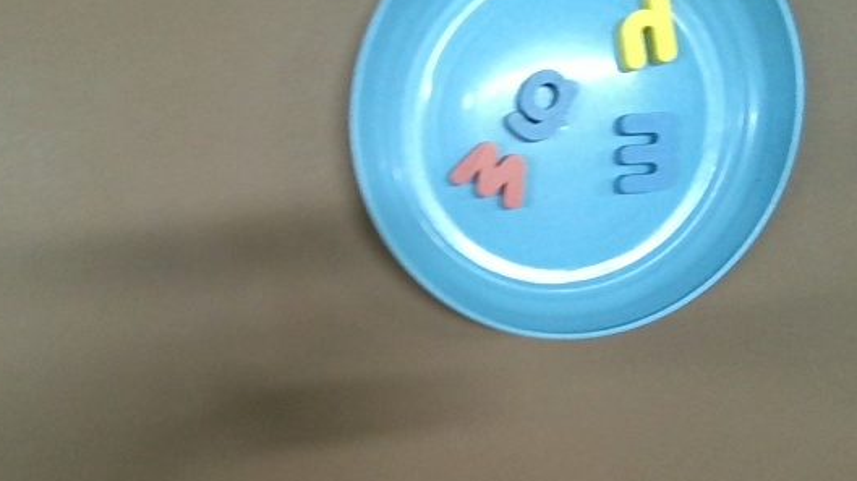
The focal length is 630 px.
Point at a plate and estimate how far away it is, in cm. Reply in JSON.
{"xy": [554, 255], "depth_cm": 30.7}
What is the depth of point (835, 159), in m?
0.300
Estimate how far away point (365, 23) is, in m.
0.290
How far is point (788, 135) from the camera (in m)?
0.275
